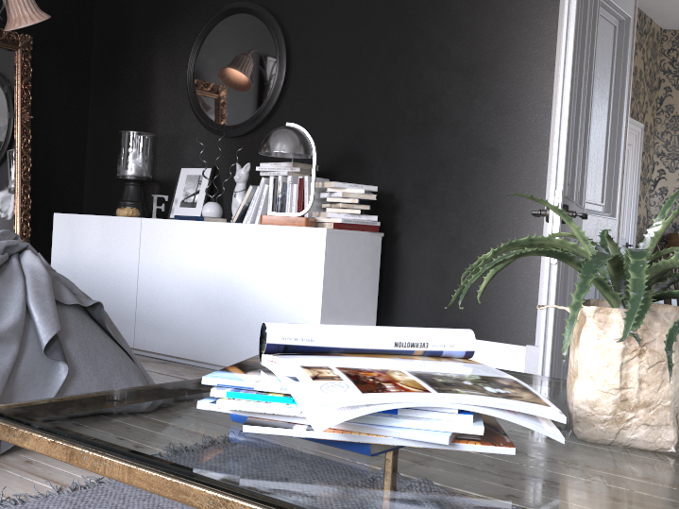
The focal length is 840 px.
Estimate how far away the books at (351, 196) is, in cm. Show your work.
Edges: (321, 193), (376, 196)
True size ~ 32.2 cm
Size in pixels = sqrt((376 - 321)**2 + (196 - 193)**2) = 55 px
Distance = focal length * true size / size in pixels = 840 * 32.2 / 55 = 491.8 cm
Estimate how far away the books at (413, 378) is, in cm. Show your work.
Edges: (262, 364), (529, 386)
True size ~ 35.1 cm
Size in pixels = sqrt((529 - 262)**2 + (386 - 364)**2) = 268 px
Distance = focal length * true size / size in pixels = 840 * 35.1 / 268 = 110.0 cm
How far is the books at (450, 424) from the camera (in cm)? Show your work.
Edges: (200, 406), (483, 424)
True size ~ 37.7 cm
Size in pixels = sqrt((483 - 200)**2 + (424 - 406)**2) = 284 px
Distance = focal length * true size / size in pixels = 840 * 37.7 / 284 = 111.5 cm
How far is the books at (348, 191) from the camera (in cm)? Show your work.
Edges: (328, 190), (375, 193)
True size ~ 27.8 cm
Size in pixels = sqrt((375 - 328)**2 + (193 - 190)**2) = 47 px
Distance = focal length * true size / size in pixels = 840 * 27.8 / 47 = 496.9 cm
